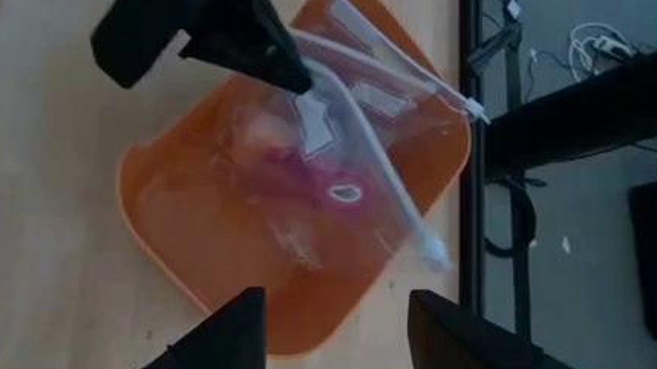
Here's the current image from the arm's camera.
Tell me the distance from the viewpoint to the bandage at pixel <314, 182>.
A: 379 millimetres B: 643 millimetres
A: 379 millimetres
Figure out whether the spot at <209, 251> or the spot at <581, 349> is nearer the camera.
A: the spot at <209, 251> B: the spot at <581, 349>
A: the spot at <209, 251>
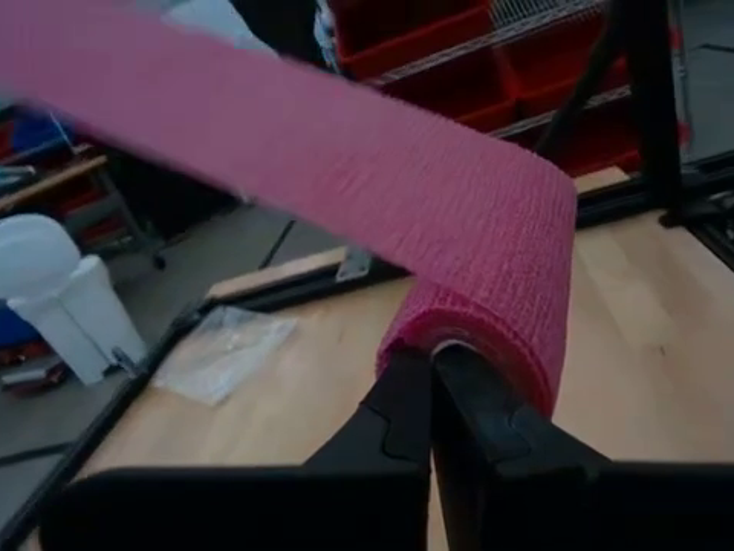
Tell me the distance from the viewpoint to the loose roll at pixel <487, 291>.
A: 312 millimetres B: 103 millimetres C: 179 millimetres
B: 103 millimetres
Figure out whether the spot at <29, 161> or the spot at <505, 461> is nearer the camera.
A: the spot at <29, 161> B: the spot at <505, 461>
B: the spot at <505, 461>
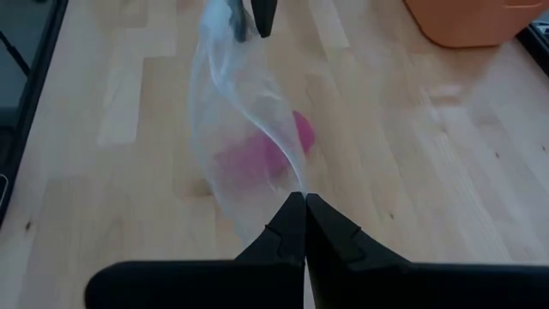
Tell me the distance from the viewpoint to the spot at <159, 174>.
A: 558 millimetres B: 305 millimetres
B: 305 millimetres
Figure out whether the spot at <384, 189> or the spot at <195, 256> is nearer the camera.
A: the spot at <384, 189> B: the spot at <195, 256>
B: the spot at <195, 256>
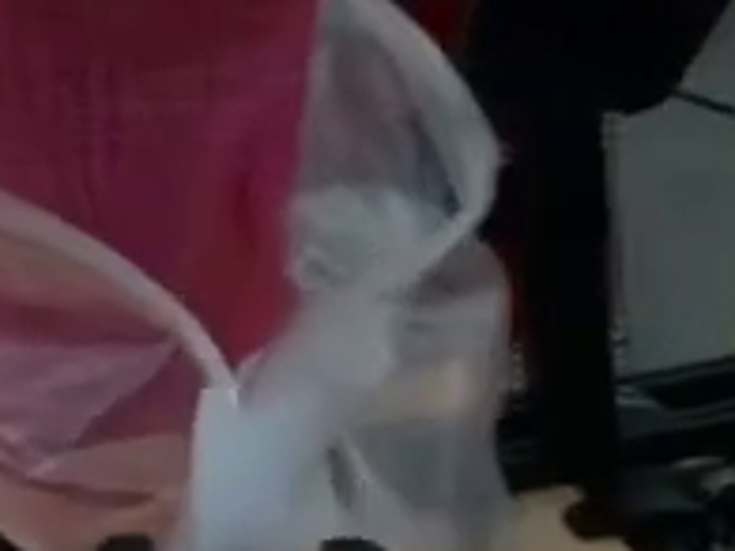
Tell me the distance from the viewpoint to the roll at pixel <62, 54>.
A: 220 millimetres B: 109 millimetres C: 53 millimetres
B: 109 millimetres
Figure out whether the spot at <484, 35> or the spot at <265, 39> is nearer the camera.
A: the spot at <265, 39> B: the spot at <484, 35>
A: the spot at <265, 39>
